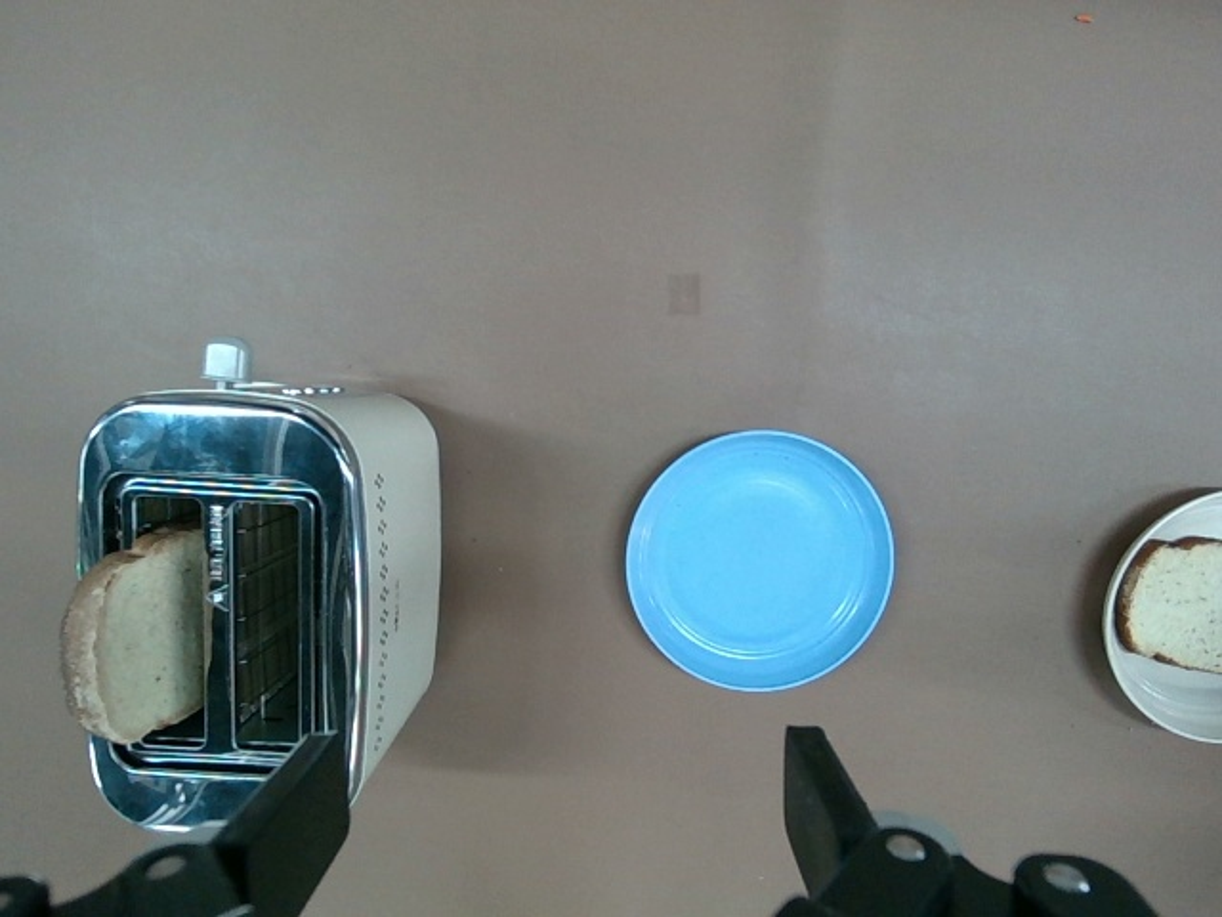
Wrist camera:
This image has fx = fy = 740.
**Question:** If this photo were placed immediately to the right of another photo, would the toaster be closer to the join than to this photo's outer edge?
(A) yes (B) no
**Answer:** A

**Question:** Suppose I mirror this picture across its horizontal axis. Would the toaster then appear on the right or left?
(A) left (B) right
**Answer:** A

